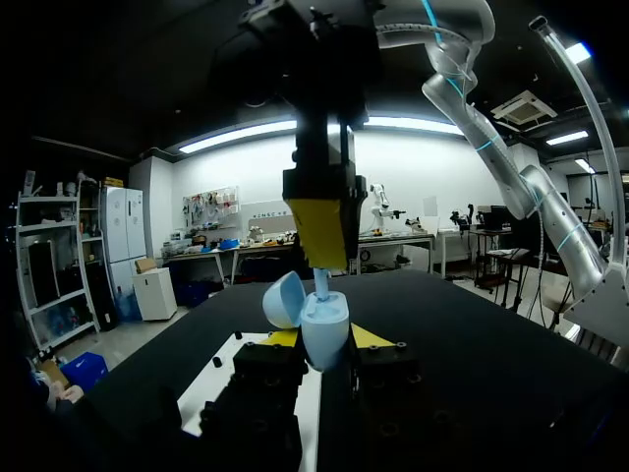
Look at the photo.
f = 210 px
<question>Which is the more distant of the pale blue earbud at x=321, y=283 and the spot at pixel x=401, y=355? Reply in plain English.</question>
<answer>Given the pale blue earbud at x=321, y=283 and the spot at pixel x=401, y=355, the farther one from the lens is the pale blue earbud at x=321, y=283.</answer>
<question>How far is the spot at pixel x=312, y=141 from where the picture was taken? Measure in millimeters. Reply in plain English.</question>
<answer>The camera is separated from the spot at pixel x=312, y=141 by 73 millimeters.</answer>
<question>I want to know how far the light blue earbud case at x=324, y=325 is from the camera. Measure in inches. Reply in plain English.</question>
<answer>Measured from the camera, the light blue earbud case at x=324, y=325 is 3.8 inches away.</answer>
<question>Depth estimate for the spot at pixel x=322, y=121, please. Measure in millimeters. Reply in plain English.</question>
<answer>The spot at pixel x=322, y=121 sits 71 millimeters from the camera.</answer>
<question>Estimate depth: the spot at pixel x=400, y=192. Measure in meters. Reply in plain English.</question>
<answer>The range from the camera to the spot at pixel x=400, y=192 is 3.012 meters.</answer>
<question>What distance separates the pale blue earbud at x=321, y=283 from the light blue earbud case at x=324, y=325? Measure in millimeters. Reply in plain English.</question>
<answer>The actual distance between the pale blue earbud at x=321, y=283 and the light blue earbud case at x=324, y=325 is close to 23 millimeters.</answer>
